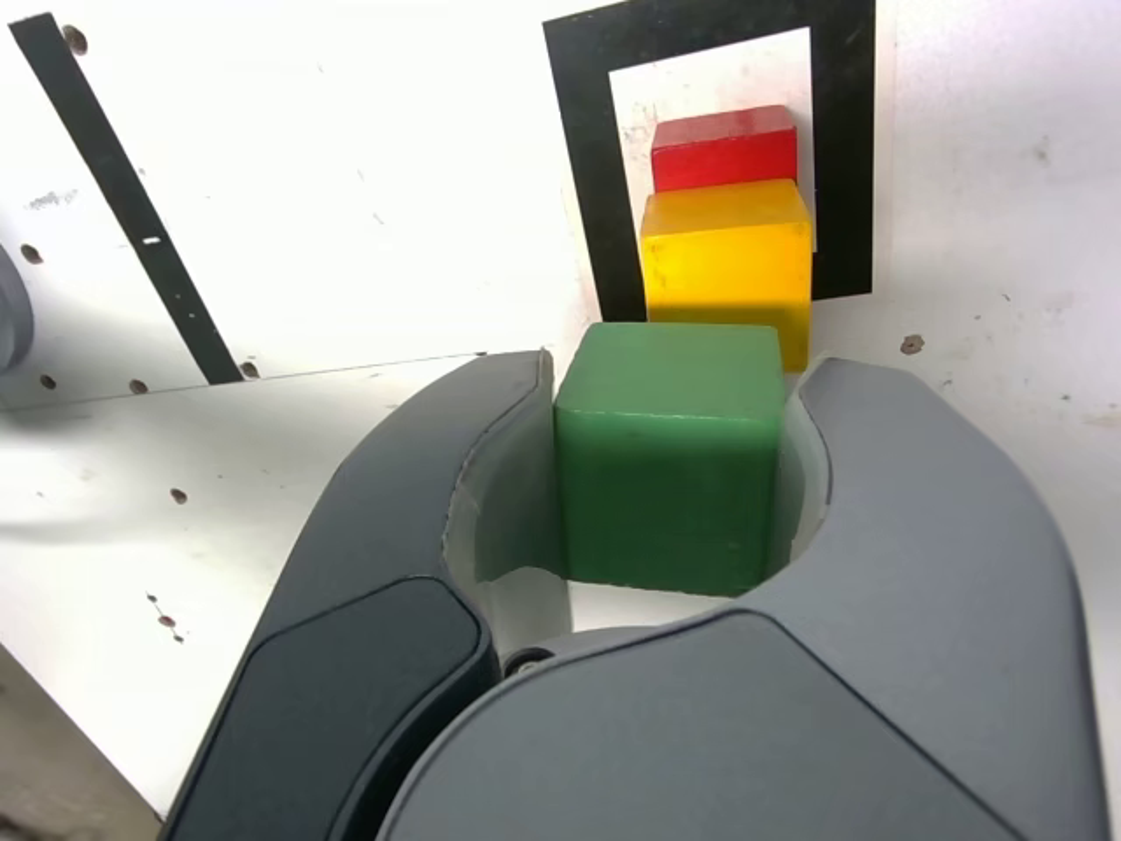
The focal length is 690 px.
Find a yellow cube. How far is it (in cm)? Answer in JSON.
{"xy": [726, 249], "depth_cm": 16.4}
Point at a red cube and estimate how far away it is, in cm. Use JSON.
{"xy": [733, 148], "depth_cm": 18.6}
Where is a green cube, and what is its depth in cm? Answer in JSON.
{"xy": [668, 407], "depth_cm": 11.3}
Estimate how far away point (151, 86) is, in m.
0.246
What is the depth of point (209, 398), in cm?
32.2
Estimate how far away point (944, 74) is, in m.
0.202
